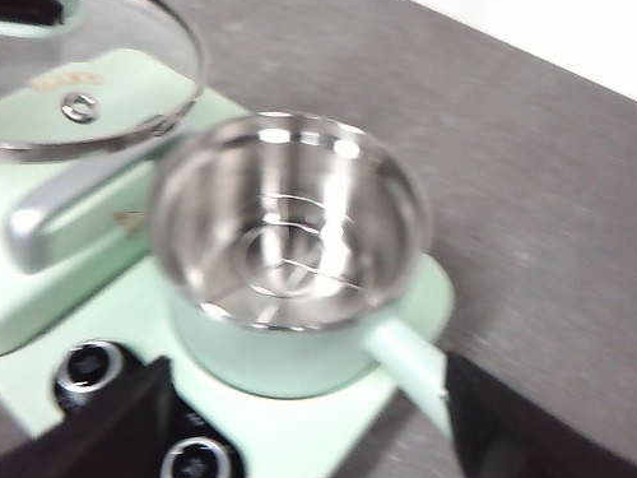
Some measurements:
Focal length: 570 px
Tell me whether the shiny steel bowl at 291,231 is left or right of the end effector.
From what I can see, left.
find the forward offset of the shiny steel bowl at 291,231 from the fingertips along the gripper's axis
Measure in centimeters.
Close to 25.1 cm.
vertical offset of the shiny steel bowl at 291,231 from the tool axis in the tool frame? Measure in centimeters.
Shift 6.3 cm down.
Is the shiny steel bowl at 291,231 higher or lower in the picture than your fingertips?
The shiny steel bowl at 291,231 is higher in the picture.
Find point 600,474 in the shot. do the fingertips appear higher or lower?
In the shot, the fingertips appear higher than point 600,474.
